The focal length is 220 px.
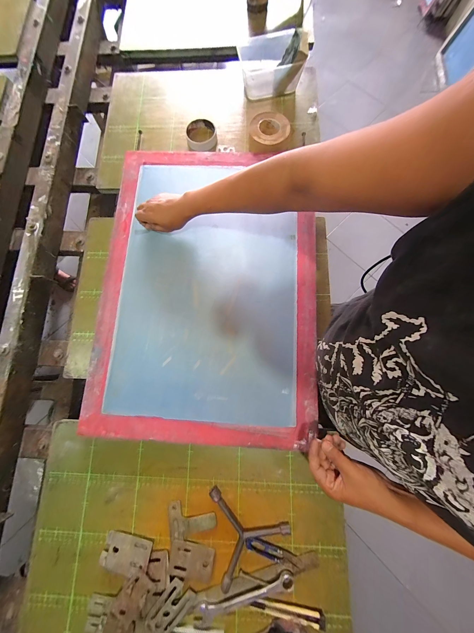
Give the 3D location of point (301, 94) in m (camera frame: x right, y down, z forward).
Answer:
(0.180, -0.621, 0.610)

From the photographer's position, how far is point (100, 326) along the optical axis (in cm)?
47.4

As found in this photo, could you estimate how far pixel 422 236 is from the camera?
19.9cm

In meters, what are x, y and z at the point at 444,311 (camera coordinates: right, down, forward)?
(0.180, -0.004, 0.189)

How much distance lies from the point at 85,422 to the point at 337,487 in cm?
46.7

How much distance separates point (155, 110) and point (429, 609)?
7.862ft

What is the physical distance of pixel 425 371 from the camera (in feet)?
0.672

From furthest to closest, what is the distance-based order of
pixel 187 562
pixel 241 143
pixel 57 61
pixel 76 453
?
pixel 57 61 > pixel 241 143 > pixel 76 453 > pixel 187 562

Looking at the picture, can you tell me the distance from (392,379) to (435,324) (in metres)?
0.087

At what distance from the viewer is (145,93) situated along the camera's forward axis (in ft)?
2.014

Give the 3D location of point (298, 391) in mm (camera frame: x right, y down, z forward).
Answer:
(123, 150, 436)

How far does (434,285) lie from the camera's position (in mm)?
193

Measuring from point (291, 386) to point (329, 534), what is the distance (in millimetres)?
277

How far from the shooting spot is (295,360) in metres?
0.453

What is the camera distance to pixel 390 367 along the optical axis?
254 mm

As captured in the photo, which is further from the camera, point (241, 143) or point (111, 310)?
point (241, 143)

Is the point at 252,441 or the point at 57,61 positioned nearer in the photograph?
the point at 252,441

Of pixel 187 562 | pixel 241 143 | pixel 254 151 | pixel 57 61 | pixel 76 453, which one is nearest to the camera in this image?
pixel 187 562

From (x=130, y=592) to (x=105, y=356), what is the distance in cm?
41.1

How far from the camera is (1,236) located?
1.776 feet

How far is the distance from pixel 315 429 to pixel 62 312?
5.520 feet

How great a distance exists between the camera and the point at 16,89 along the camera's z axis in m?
0.597

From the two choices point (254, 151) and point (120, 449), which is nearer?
point (120, 449)
